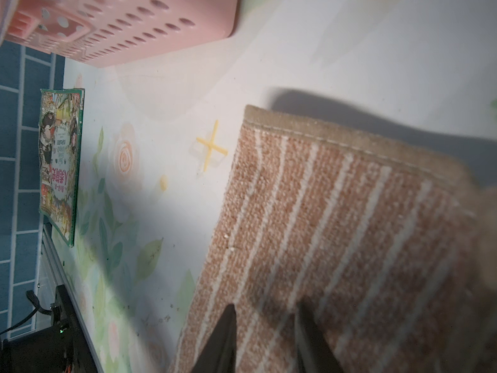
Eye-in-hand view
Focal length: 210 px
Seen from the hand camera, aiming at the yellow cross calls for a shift up.
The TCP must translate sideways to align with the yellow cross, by 3.7 cm to the left.
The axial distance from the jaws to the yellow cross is 8.0 cm.
